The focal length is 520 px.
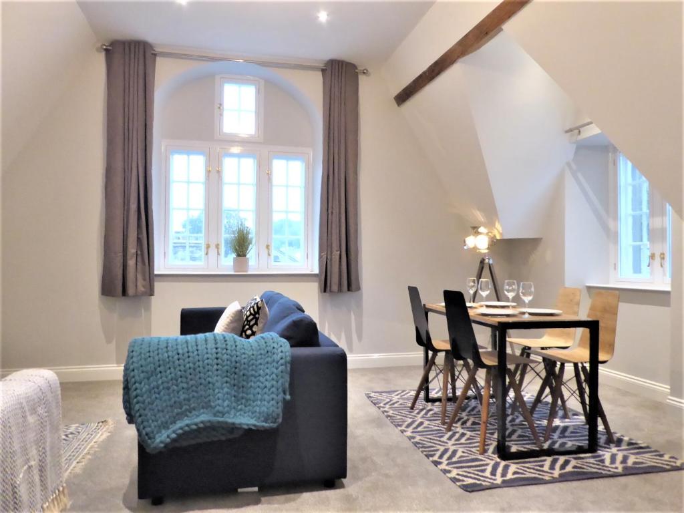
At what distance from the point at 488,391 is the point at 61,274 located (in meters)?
3.64

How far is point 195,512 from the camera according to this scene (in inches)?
84.0

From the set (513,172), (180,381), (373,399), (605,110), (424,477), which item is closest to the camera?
(180,381)

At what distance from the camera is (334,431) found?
2.30 m

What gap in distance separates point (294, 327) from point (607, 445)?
1.93 metres

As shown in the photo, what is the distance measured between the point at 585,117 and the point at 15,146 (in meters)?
4.76

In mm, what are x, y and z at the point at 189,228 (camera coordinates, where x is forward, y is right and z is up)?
(4957, -1452, 270)

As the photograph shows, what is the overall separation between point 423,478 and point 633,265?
10.0ft

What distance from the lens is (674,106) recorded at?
261cm

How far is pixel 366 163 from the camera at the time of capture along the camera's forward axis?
5121mm

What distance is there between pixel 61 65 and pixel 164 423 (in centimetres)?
345

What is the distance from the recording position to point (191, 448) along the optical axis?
7.09ft

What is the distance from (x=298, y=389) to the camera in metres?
2.25

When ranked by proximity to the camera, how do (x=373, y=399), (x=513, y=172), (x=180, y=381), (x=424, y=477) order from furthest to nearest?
(x=513, y=172), (x=373, y=399), (x=424, y=477), (x=180, y=381)

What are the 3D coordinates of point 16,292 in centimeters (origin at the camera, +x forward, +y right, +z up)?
(438, -274, -31)

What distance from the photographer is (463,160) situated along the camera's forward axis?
4719mm

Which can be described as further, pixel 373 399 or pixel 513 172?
pixel 513 172

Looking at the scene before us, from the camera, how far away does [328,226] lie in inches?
193

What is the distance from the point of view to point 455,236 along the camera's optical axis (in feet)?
17.5

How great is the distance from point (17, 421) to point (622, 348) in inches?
167

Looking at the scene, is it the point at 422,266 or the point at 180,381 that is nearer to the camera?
the point at 180,381

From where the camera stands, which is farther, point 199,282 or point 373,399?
point 199,282

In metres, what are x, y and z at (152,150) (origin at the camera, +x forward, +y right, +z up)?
(4.58, -1.67, 0.93)
